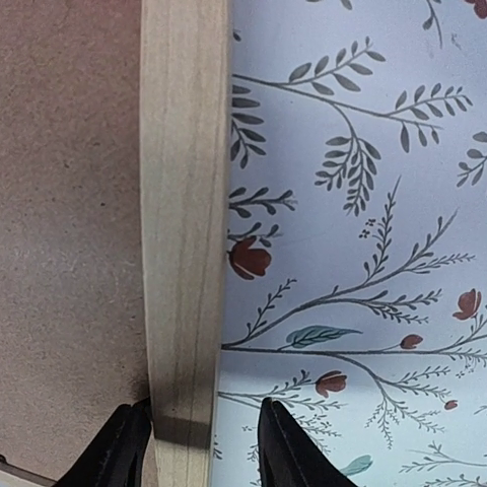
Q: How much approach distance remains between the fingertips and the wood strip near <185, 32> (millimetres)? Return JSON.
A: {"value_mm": 18}
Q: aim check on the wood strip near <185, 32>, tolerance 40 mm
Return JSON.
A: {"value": false}
